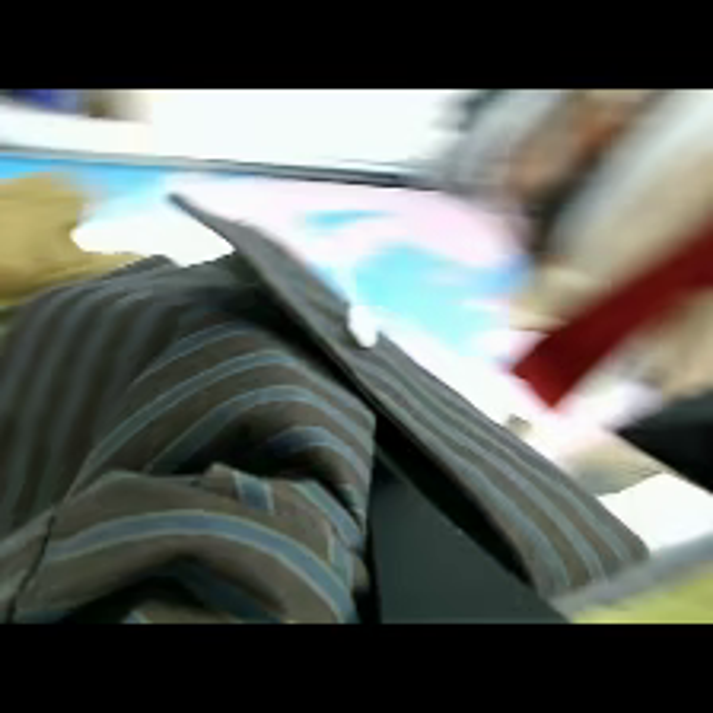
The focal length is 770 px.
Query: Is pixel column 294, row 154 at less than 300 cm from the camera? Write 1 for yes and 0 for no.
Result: 1
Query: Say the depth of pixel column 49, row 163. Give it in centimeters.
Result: Approximately 102.5 cm.
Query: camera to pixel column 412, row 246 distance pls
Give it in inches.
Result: Approximately 45.4 in.
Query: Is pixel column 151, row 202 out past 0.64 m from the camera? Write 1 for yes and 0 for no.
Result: 1
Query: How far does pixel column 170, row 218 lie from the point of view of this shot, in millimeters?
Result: Approximately 1017 mm.
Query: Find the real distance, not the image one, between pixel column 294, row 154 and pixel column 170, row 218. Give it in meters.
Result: Approximately 0.300 m.
